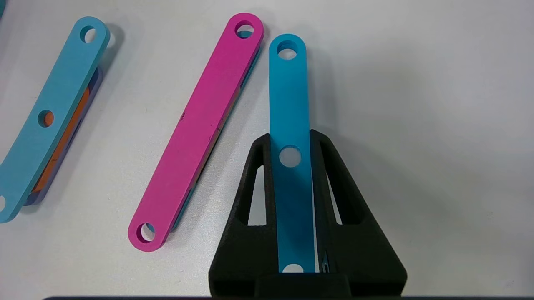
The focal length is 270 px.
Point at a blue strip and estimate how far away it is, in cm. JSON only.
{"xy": [288, 71], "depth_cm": 12.8}
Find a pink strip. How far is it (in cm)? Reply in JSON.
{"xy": [208, 107], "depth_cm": 13.4}
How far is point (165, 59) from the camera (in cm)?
15.0
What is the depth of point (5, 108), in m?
0.158
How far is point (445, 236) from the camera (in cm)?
12.8
